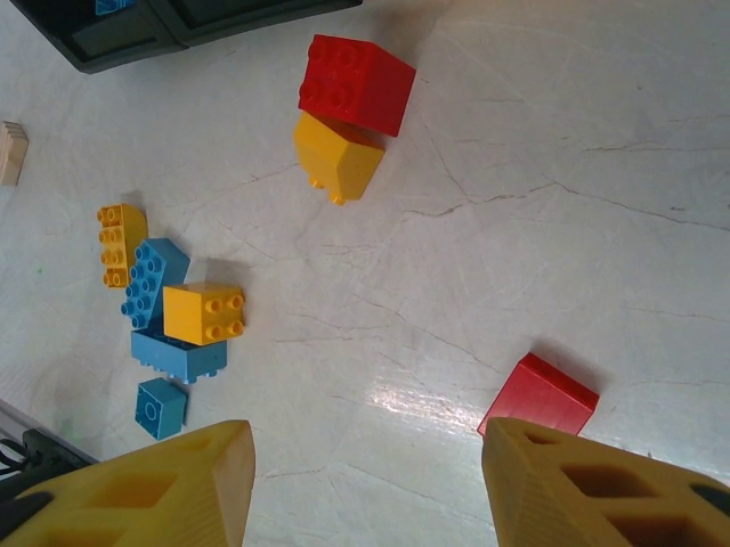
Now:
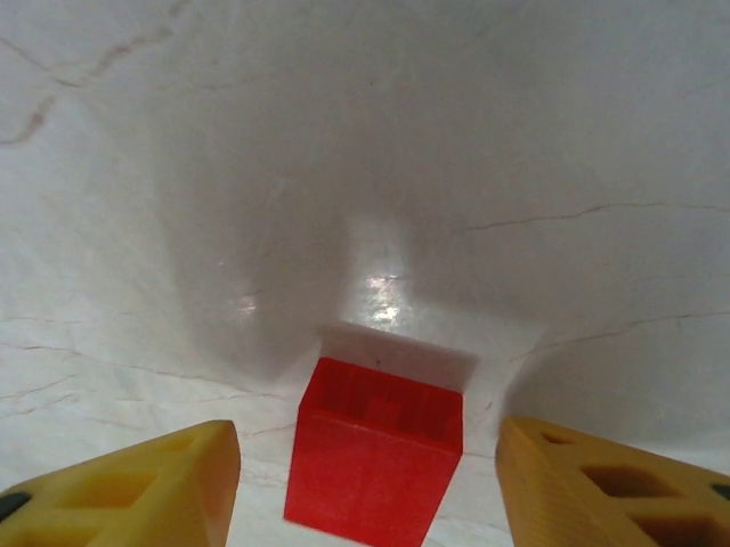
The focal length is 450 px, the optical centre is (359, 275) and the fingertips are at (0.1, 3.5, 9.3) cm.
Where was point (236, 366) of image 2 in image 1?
[481, 345]
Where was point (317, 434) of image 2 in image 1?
[520, 379]
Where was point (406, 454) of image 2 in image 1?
[563, 403]
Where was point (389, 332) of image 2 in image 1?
[570, 348]
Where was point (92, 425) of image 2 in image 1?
[378, 357]
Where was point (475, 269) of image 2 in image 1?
[625, 329]
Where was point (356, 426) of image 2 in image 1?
[543, 379]
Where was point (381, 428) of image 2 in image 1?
[556, 385]
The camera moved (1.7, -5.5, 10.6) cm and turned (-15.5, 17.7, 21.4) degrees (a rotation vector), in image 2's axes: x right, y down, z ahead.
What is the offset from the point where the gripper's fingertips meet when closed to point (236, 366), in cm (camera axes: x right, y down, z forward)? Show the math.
Match in image 1: (481, 345)
Lens distortion: small
With the camera's turn undone = (481, 345) rotated by (15.5, -17.7, -21.4) degrees = (336, 202)
Parallax in y = 202 − 366 = -164 px
Pixels from centre = 202 − 275 = -73 px
Depth = (focal length × move down − pixels from centre × move ahead) ÷ parallax = (450 × (-5.5) − (-73) × 10.6) ÷ (-164) = (-2475 − (-773.8)) ÷ (-164) = -1701.2 ÷ (-164) = 10.4 cm
Right of the camera = (x − centre x) × depth ÷ focal length = (236 − 359) × 10.4 ÷ 450 = -2.8 cm
Down from the camera = (y − centre y) × depth ÷ focal length = (366 − 275) × 10.4 ÷ 450 = 2.1 cm
Offset = (right, down, depth) − fingertips = (-2.8, 2.1, 10.4) − (0.1, 3.5, 9.3) = (-2.9, -1.4, 1.1) cm
Is that point where the fingertips would close? no
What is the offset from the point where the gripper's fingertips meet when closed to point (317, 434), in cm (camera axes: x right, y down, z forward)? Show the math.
Match in image 1: (520, 379)
Lens distortion: small
With the camera's turn undone = (520, 379) rotated by (15.5, -17.7, -21.4) degrees = (379, 219)
Parallax in y = 219 − 434 = -215 px
Pixels from centre = 219 − 275 = -56 px
Depth = (focal length × move down − pixels from centre × move ahead) ÷ parallax = (450 × (-5.5) − (-56) × 10.6) ÷ (-215) = (-2475 − (-593.6)) ÷ (-215) = -1881.4 ÷ (-215) = 8.8 cm
Right of the camera = (x − centre x) × depth ÷ focal length = (317 − 359) × 8.8 ÷ 450 = -0.8 cm
Down from the camera = (y − centre y) × depth ÷ focal length = (434 − 275) × 8.8 ÷ 450 = 3.1 cm
Offset = (right, down, depth) − fingertips = (-0.8, 3.1, 8.8) − (0.1, 3.5, 9.3) = (-0.9, -0.4, -0.5) cm
Is that point where the fingertips would close? yes
